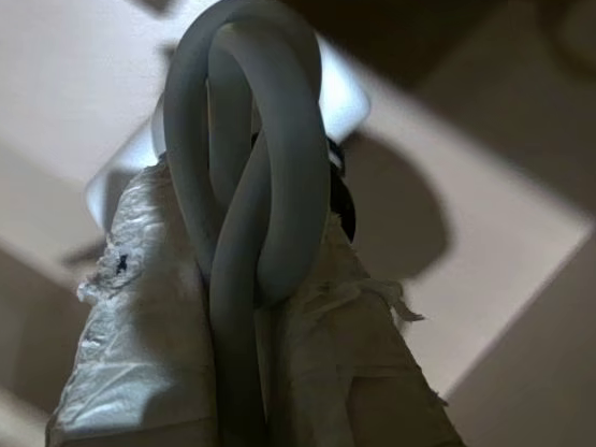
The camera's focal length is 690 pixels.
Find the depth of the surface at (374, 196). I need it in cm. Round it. I'd estimate 36 cm.
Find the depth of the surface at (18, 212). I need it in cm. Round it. I'd estimate 35 cm.
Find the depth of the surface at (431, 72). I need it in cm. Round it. I'd estimate 34 cm.
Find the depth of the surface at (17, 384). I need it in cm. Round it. I'd estimate 30 cm.
